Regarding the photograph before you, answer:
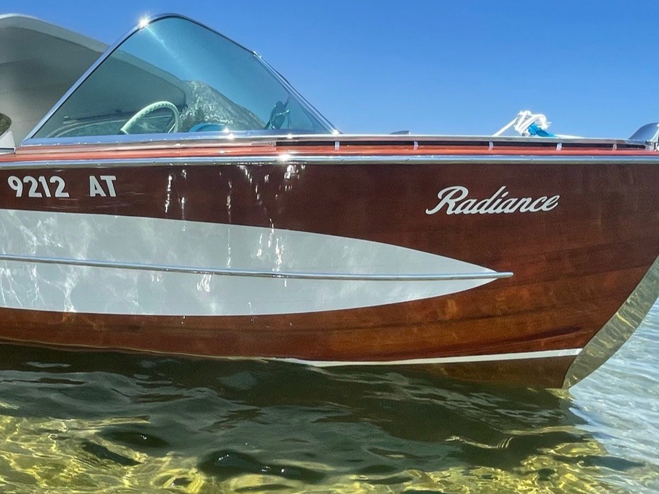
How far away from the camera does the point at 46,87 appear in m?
5.60

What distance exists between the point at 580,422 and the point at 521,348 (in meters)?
0.84

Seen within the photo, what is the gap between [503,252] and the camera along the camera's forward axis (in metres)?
3.59

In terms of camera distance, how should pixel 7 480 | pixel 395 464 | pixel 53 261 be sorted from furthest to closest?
pixel 53 261, pixel 395 464, pixel 7 480

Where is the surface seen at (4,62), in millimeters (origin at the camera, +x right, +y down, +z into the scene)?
(-2664, -1525, 5119)

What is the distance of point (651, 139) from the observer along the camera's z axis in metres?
3.74

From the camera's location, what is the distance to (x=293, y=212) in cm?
351

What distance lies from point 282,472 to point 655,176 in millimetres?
2245

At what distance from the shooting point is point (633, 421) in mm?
4670

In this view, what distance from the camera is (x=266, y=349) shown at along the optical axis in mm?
3829

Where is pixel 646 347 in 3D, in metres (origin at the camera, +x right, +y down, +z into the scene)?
(2.99, 0.99, 7.44)

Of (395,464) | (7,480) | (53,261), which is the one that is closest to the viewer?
(7,480)

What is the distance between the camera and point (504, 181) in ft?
11.4

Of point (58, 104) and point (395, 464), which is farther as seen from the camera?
point (58, 104)

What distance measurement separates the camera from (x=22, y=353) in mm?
4272

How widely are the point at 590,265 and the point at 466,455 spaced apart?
112 centimetres

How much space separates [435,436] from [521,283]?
89 cm

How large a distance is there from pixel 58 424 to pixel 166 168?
4.73 ft

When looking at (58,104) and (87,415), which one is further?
(58,104)

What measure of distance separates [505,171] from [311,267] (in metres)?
1.04

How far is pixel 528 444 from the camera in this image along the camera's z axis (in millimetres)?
3802

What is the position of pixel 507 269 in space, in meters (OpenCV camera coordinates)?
(0.84, 0.11, 3.62)

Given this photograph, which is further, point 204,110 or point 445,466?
point 204,110
